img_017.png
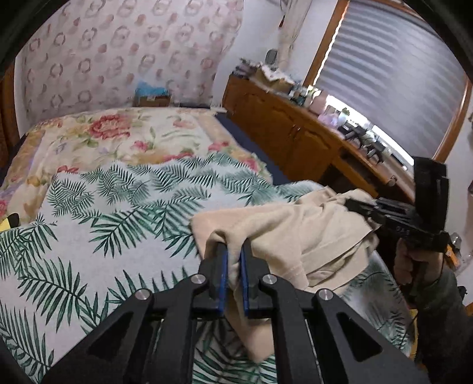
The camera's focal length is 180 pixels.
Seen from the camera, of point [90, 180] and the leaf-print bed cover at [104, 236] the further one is point [90, 180].
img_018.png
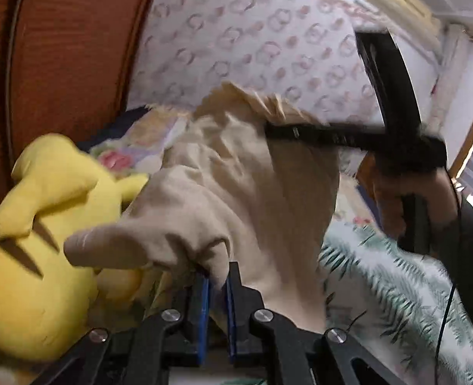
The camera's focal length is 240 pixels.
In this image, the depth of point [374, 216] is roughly 113.7 centimetres.
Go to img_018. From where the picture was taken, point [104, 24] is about 56.9 centimetres away.
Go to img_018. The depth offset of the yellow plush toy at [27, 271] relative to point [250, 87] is -165.5 centimetres.
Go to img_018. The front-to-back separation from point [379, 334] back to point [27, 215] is 3.9 centimetres.
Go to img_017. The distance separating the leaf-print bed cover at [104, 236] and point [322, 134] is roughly 131.5 centimetres.
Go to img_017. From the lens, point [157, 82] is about 140.3 centimetres away.
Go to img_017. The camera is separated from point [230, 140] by 99.3 centimetres.
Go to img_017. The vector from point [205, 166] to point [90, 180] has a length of 42.2 centimetres.
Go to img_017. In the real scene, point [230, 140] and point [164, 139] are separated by 36.5 centimetres, point to point.
